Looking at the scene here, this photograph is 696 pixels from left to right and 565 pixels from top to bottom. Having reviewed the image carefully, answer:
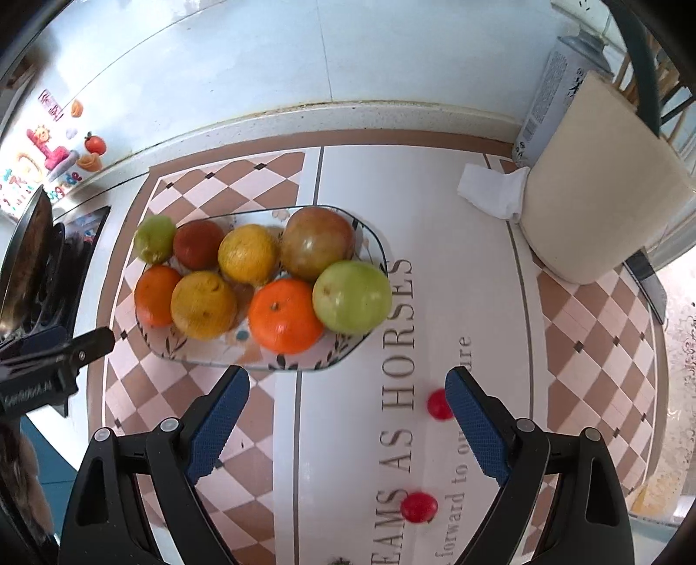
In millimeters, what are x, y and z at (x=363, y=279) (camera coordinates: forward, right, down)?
(173, 11, -10)

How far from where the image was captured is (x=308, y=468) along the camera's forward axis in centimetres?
20.5

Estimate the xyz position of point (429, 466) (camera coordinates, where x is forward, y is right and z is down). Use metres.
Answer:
(0.197, 0.075, 0.153)

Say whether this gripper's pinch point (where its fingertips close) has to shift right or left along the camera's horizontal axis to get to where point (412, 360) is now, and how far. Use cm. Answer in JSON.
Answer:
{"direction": "right", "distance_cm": 5.8}

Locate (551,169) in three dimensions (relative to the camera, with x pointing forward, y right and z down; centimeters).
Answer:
(18.4, 20.2, -12.4)

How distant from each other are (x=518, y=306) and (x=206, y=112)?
479mm

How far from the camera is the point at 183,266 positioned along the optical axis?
236 millimetres

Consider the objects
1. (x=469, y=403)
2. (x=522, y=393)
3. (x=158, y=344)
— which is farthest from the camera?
(x=158, y=344)

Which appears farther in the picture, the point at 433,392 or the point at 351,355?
the point at 351,355

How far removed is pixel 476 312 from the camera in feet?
0.782

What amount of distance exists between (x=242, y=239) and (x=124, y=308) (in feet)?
0.773

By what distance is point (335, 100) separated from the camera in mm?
295

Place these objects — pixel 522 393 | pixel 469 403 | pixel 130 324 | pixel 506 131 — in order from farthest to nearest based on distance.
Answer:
pixel 506 131, pixel 130 324, pixel 522 393, pixel 469 403

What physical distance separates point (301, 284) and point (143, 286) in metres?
0.166

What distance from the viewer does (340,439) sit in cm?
21.3

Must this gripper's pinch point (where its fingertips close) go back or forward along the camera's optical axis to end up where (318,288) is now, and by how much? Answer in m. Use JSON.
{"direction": "forward", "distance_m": 0.049}

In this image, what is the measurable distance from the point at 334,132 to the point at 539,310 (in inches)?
13.63

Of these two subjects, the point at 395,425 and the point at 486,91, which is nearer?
the point at 395,425

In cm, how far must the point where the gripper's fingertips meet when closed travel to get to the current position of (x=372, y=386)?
10.8

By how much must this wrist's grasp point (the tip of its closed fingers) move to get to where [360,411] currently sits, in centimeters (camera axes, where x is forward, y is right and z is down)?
(9.0, 1.1, 6.5)

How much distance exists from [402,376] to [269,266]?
15.1 centimetres

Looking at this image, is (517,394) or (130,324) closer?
(517,394)

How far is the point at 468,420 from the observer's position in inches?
3.36

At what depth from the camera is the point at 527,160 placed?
0.268 metres

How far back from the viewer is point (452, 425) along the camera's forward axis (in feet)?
0.680

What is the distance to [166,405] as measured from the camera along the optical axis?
0.757 ft

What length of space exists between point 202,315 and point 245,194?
0.184m
